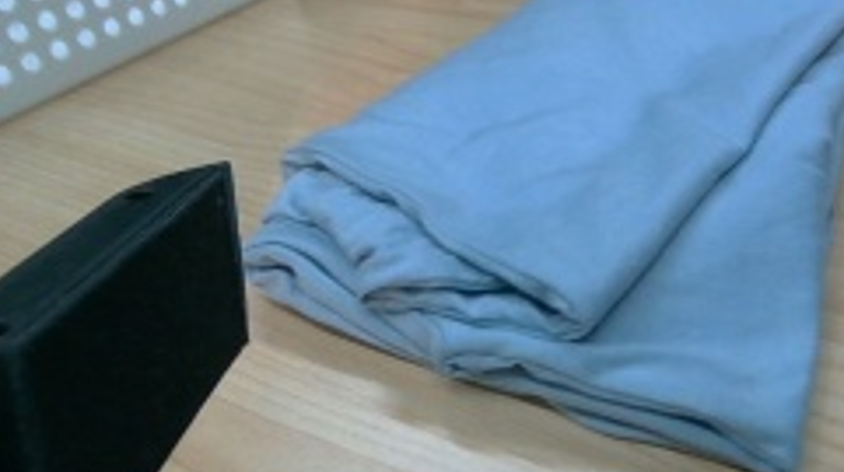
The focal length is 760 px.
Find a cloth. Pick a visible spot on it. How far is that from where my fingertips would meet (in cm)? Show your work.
Where the fingertips would meet: pixel (584, 204), depth ≈ 11.2 cm
Cloth: pixel (607, 176), depth ≈ 22.7 cm
Forward = object depth - fingertip depth = 22.7 - 11.2 = 11.5 cm
Right of the fingertips ≈ 1.6 cm
Down from the fingertips ≈ -0.2 cm
Straight-line distance = √(forward² + right² + down²) = √(11.5² + 1.6² + (-0.2)²) = 11.6 cm
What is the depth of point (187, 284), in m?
0.079
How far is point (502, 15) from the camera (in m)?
0.432
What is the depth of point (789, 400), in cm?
17.6
